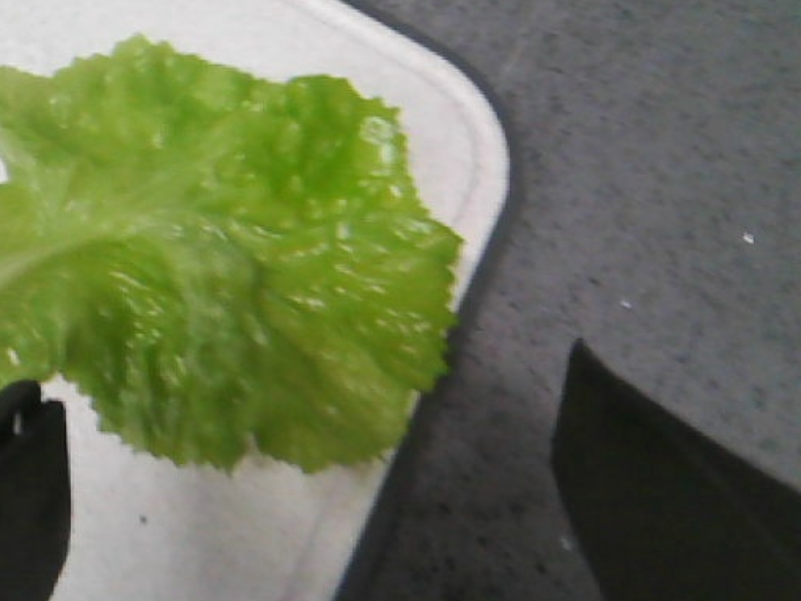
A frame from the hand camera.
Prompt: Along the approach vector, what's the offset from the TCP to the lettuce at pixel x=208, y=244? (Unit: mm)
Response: Approx. 70 mm.

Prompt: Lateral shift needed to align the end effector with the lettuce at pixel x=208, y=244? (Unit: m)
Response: Close to 0.023 m to the left.

